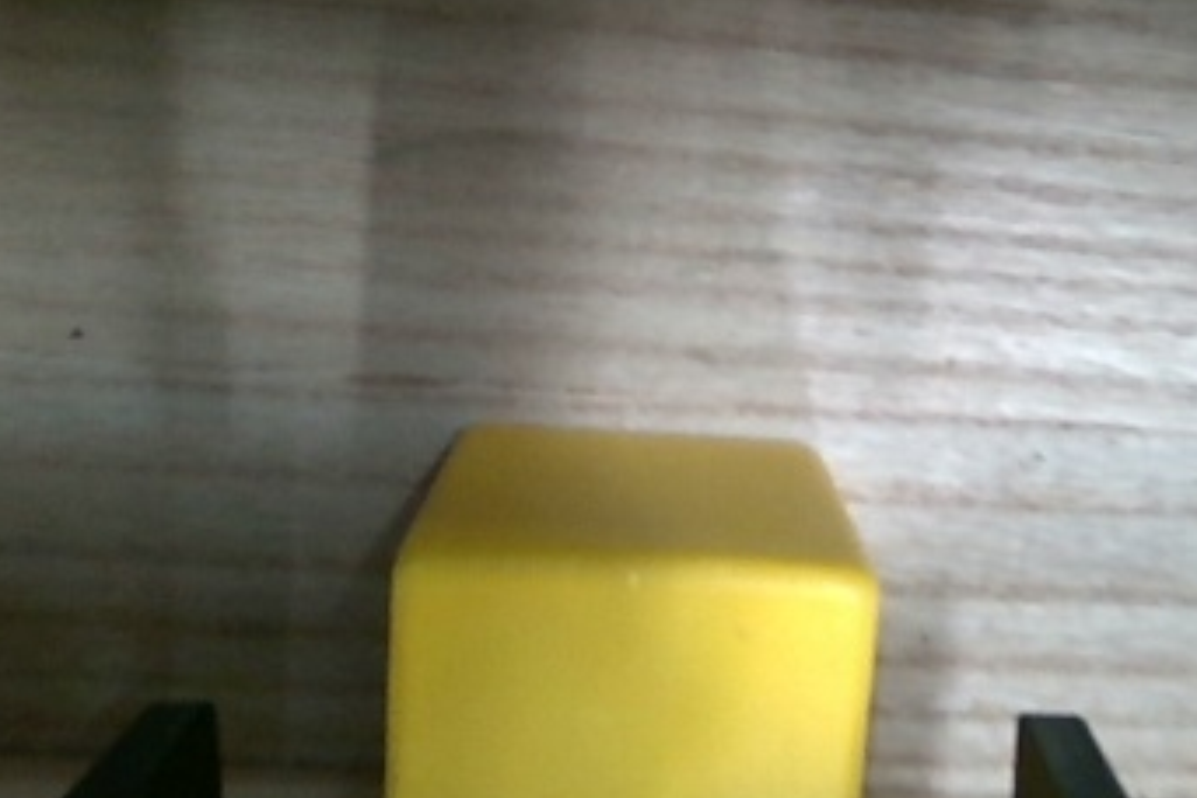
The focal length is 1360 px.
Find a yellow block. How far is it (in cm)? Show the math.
Position in the image: (628, 614)
Edges: (388, 707), (867, 728)
Span in the image = sqrt((867 - 388)^2 + (728 - 707)^2) = 479 px
Physical span ≈ 4.9 cm
Distance = focal length * physical span / span in the image = 1360 * 4.9 / 479 = 13.9 cm
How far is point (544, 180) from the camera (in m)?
0.18
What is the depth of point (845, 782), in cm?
14.0
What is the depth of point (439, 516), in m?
0.14
